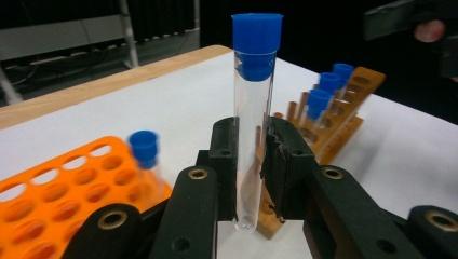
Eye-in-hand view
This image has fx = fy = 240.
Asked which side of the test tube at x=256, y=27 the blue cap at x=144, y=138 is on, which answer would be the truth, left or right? left
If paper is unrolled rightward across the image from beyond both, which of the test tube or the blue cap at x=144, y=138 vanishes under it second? the test tube
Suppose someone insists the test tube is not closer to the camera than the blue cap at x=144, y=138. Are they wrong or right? wrong
